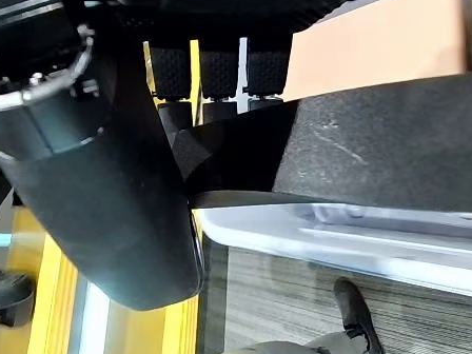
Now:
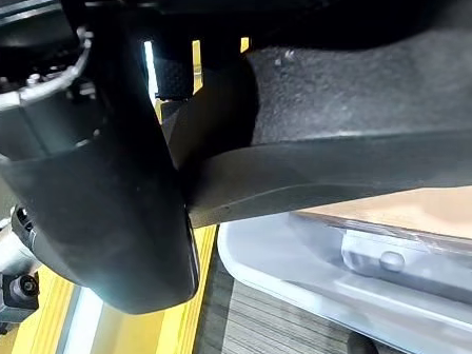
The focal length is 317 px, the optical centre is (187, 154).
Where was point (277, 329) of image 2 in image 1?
[273, 290]
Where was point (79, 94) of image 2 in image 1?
on the gripper
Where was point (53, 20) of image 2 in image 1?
on the gripper
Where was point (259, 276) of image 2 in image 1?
[231, 234]
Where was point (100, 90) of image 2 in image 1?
on the gripper
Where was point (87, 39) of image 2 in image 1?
on the gripper
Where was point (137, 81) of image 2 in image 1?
on the gripper
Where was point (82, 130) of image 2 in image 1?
on the gripper
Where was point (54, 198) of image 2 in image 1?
on the gripper
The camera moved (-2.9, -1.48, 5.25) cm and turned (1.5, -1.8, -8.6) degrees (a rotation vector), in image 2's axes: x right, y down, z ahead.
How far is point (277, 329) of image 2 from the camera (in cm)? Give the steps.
Same point in image 1: (273, 290)
Lens distortion: small
Without the rotation = (273, 290) rotated by (-1.5, 1.8, 8.6) degrees = (262, 313)
Disparity in y = 313 - 329 = -16 px
Pixels from centre = 313 - 154 = 159 px
Depth = (focal length * move down - pixels from centre * move ahead) / disparity = (317 * (-1.48) - 159 * 5.25) / (-16) = (-469.16 - 834.75) / (-16) = -1303.91 / (-16) = 81.5 cm
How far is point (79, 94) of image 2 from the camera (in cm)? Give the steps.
Same point in image 1: it moves with the camera, so can't triangulate
Depth by eye: about 5.6 cm
